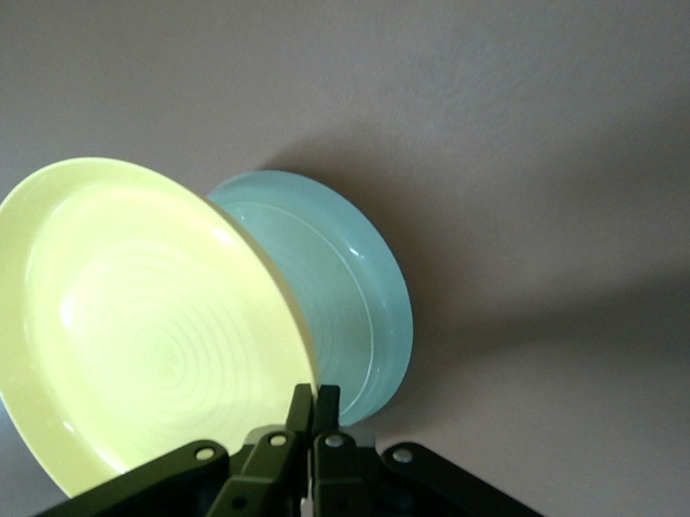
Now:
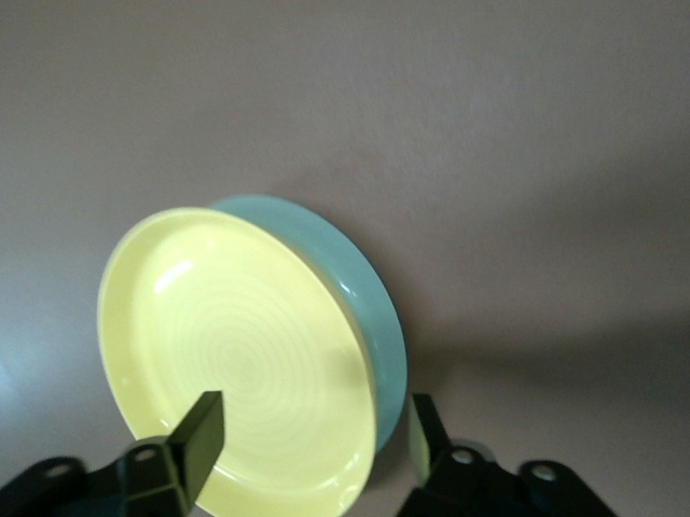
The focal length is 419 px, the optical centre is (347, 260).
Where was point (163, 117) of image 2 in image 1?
[172, 101]
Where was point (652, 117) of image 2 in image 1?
[622, 75]
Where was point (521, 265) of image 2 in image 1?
[509, 219]
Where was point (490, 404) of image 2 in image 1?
[486, 346]
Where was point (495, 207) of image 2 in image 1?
[484, 167]
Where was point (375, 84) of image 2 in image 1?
[369, 58]
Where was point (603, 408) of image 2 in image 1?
[586, 343]
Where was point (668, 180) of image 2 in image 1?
[638, 133]
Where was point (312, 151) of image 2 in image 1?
[313, 125]
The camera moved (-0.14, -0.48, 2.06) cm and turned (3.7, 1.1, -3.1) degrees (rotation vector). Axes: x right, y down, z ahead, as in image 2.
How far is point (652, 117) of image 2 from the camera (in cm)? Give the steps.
Match in image 1: (622, 75)
Lens distortion: small
Without the rotation = (622, 75) rotated by (-3.7, -1.1, 3.1) degrees = (613, 123)
Shift in x = 613 − 652 = -39 px
Pixels from centre = 613 − 347 = 266 px
Depth = (focal length × move right − pixels from centre × move ahead) / shift = (419 × (-0.14) − 266 × 2.06) / (-39) = (-58.66 − 547.96) / (-39) = -606.62 / (-39) = 15.6 cm
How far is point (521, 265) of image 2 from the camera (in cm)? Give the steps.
Match in image 1: (509, 219)
Lens distortion: small
Without the rotation = (509, 219) rotated by (-3.7, -1.1, 3.1) degrees = (500, 255)
Shift in x = 500 − 521 = -21 px
Pixels from centre = 500 − 347 = 153 px
Depth = (focal length × move right − pixels from centre × move ahead) / shift = (419 × (-0.14) − 153 × 2.06) / (-21) = (-58.66 − 315.18) / (-21) = -373.84 / (-21) = 17.8 cm
